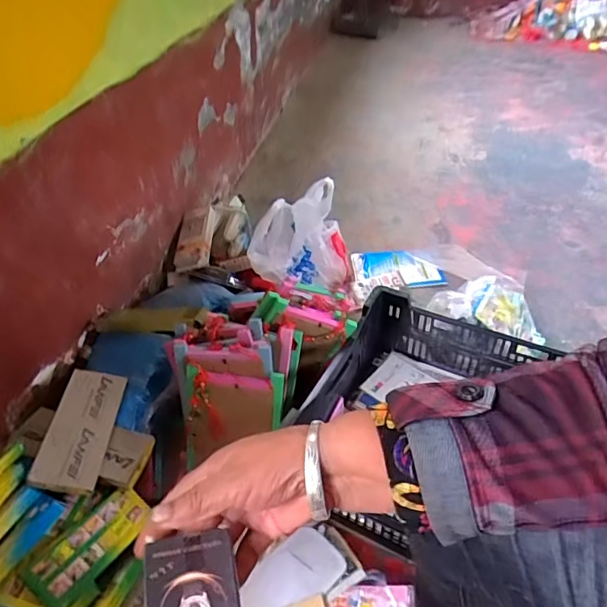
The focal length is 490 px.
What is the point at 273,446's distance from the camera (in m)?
0.32

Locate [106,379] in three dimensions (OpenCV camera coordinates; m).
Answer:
(-0.342, 0.132, 0.851)

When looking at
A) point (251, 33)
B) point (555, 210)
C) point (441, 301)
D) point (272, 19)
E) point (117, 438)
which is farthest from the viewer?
point (272, 19)

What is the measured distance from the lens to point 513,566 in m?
0.37

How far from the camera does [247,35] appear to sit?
6.319ft

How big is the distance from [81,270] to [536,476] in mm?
871

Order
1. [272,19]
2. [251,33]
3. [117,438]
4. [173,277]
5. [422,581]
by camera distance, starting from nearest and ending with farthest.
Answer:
[422,581] < [117,438] < [173,277] < [251,33] < [272,19]

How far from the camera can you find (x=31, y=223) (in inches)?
31.36

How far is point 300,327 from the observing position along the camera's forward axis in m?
0.86

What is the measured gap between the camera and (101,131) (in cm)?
99.5

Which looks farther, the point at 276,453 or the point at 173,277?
the point at 173,277

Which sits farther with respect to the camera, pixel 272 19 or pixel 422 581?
pixel 272 19

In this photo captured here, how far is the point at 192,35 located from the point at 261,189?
485 millimetres

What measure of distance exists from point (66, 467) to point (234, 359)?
0.29 m

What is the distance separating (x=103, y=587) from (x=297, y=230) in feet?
2.60

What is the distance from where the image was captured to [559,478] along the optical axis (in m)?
0.30

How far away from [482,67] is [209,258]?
176.1 centimetres

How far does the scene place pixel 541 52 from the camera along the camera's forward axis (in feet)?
7.83

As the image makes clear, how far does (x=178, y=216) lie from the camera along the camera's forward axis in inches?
53.89

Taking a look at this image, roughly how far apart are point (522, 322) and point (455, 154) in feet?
3.28

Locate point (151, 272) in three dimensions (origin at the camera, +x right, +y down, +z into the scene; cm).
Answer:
(-37.8, -7.8, 122.0)

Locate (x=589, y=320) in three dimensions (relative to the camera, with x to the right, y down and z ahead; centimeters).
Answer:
(65.6, 3.9, 112.8)

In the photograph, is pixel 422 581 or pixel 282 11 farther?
pixel 282 11
